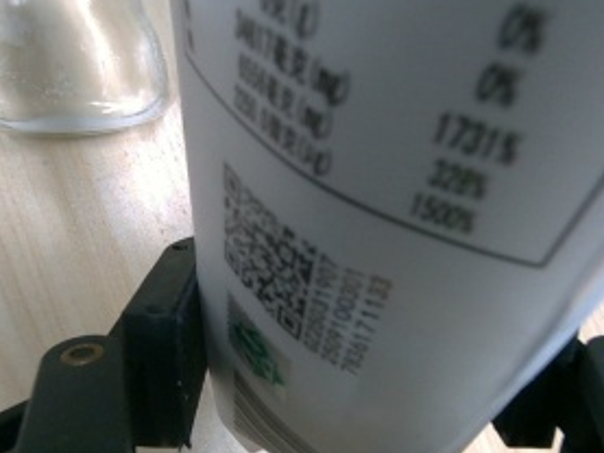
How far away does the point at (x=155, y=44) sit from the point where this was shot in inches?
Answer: 6.7 inches
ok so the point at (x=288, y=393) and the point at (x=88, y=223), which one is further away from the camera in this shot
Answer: the point at (x=88, y=223)
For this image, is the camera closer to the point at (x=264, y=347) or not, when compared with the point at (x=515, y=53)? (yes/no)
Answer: no
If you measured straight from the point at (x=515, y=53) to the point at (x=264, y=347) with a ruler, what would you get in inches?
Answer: 1.9 inches
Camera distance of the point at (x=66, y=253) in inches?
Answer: 5.2 inches
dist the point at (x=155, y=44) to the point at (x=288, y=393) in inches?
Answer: 5.7 inches
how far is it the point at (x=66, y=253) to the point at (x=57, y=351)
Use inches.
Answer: 3.0 inches
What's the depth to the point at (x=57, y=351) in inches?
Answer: 2.6 inches
